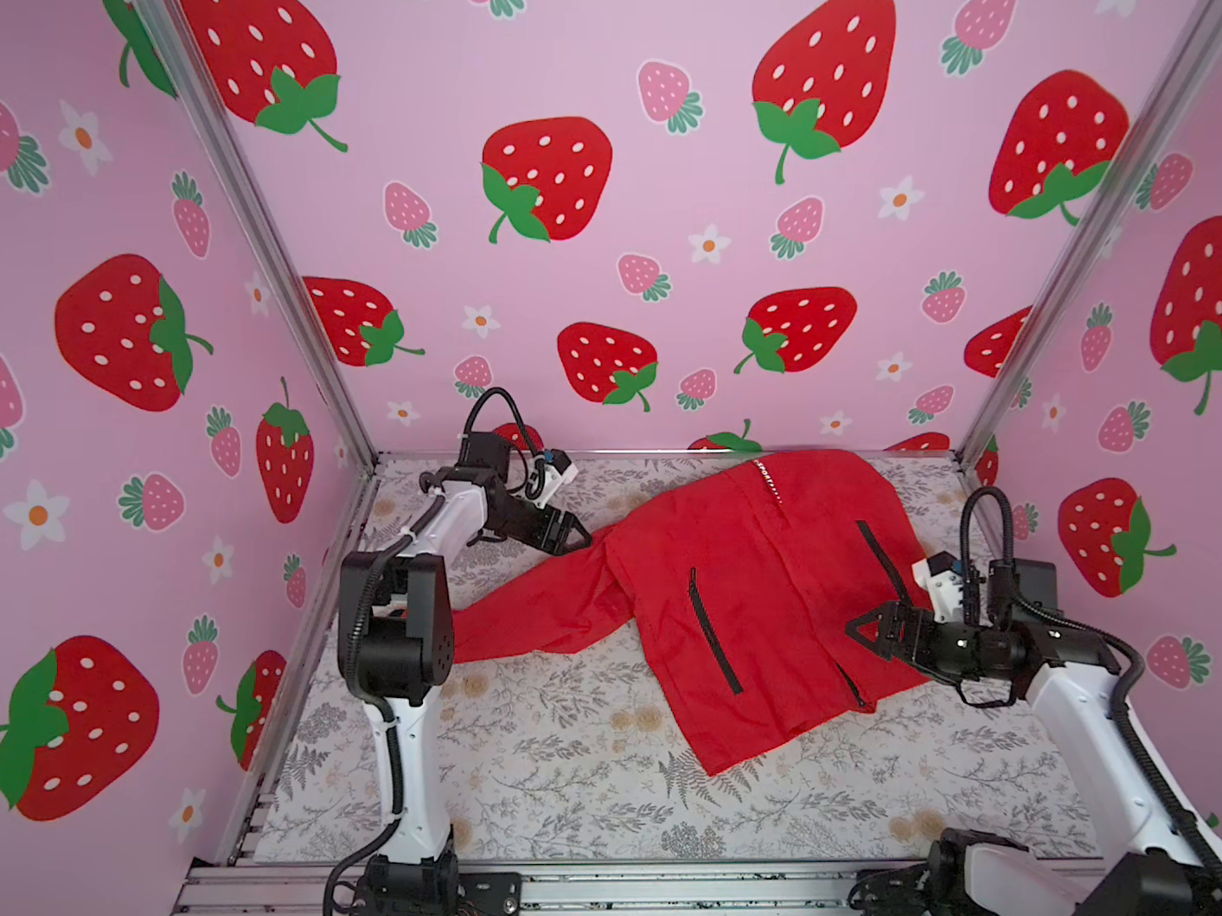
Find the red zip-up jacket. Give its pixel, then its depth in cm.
(742, 586), 96.4 cm
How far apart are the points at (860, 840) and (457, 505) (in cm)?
65.1
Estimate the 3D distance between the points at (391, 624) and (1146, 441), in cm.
96.1
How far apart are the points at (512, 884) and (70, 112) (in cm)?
94.3
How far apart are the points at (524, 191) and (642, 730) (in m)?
0.78
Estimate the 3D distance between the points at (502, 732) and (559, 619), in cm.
17.8
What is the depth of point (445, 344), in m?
1.09
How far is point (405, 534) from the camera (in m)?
0.61
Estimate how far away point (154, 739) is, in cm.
71.7
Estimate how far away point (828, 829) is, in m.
0.81
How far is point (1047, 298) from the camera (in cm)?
99.3
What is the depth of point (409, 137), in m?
0.84
